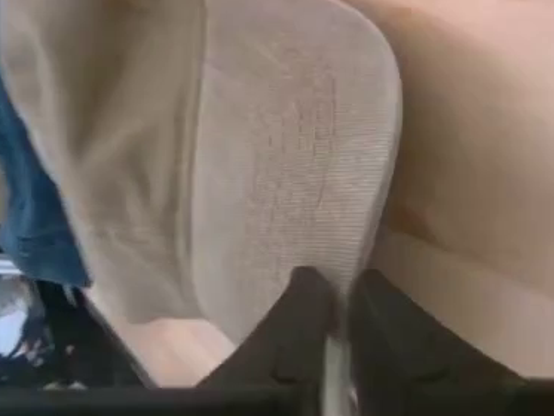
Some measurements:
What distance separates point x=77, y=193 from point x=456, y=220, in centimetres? Around 12.7 centimetres.
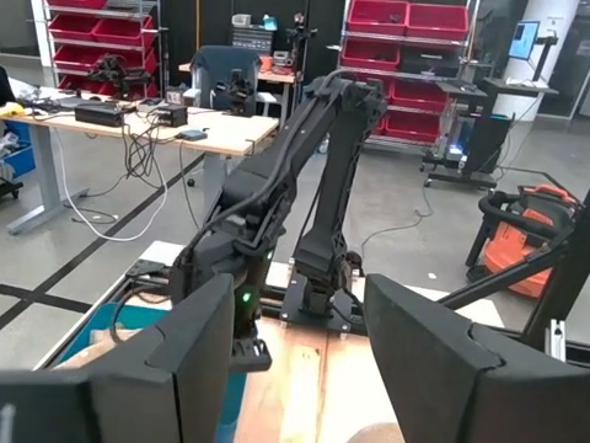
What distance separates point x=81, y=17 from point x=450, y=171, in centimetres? Around 480.0 centimetres.
